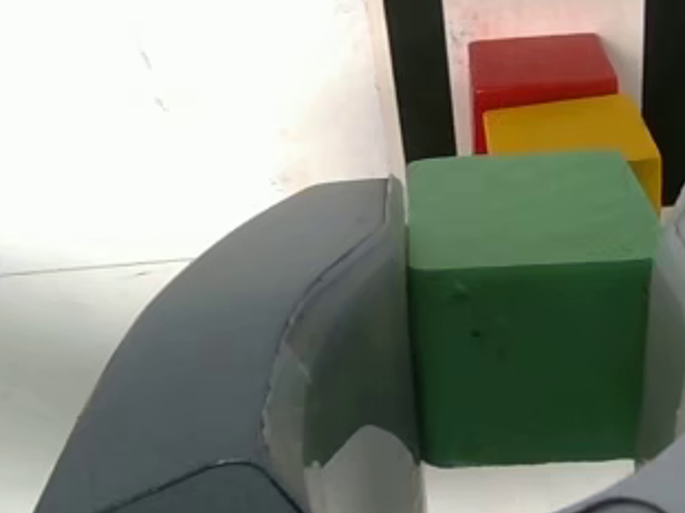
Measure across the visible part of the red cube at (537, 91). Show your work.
True size ≈ 4.0 cm
Edges: (472, 97), (617, 86)
Size in pixels = sqrt((617 - 472)^2 + (97 - 86)^2) = 145 px
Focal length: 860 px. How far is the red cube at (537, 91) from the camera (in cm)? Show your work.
Depth = focal length * true size / size in pixels = 860 * 4.0 / 145 = 23.7 cm
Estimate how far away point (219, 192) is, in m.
0.302
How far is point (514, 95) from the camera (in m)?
0.236
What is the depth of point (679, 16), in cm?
26.3
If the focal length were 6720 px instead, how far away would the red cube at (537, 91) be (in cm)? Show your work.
Depth = focal length * true size / size in pixels = 6720 * 4.0 / 145 = 185.4 cm
